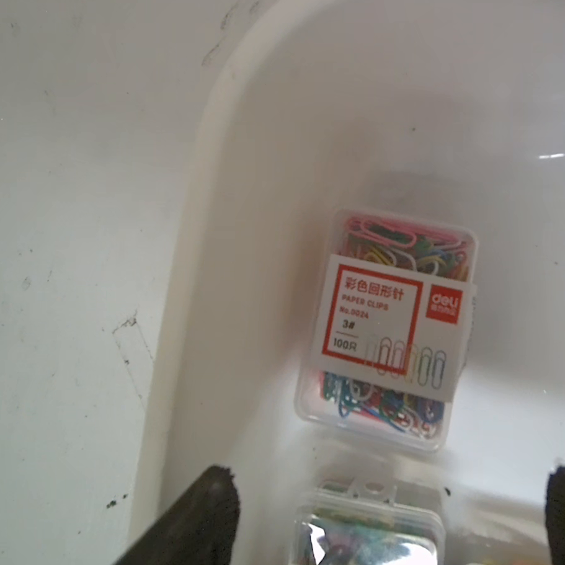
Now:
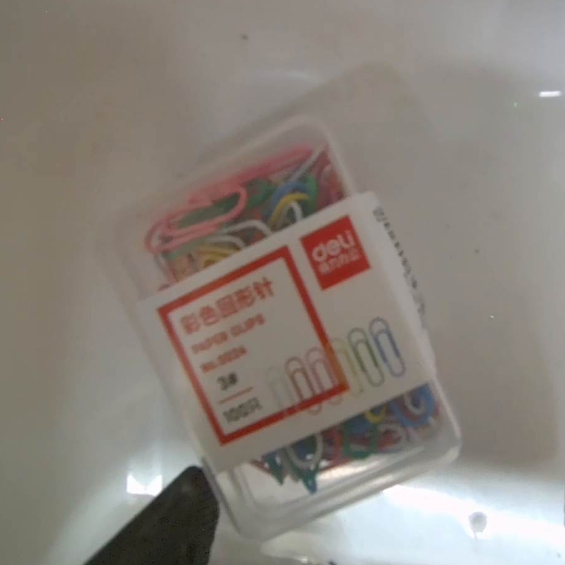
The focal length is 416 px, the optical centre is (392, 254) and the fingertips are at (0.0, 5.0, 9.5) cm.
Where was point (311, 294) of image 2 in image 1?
[418, 315]
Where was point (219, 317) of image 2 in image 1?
[367, 290]
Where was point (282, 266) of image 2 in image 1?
[414, 290]
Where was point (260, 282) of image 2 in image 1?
[398, 290]
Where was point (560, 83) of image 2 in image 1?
out of view
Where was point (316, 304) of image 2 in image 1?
[418, 321]
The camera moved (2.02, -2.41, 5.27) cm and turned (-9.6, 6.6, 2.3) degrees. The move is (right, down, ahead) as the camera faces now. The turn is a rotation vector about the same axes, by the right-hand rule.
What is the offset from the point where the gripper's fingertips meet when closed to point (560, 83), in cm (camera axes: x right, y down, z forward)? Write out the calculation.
Same point in image 1: out of view, so can't triangulate
Depth ~ 8.7 cm
Right of the camera ~ 3.5 cm
Down from the camera ~ -3.3 cm
From the fingertips = (right, down, depth) - fingertips = (3.5, -3.3, 8.7) - (0.0, 5.0, 9.5) = (3.5, -8.3, -0.8) cm
Would the fingertips close on that exact spot? no
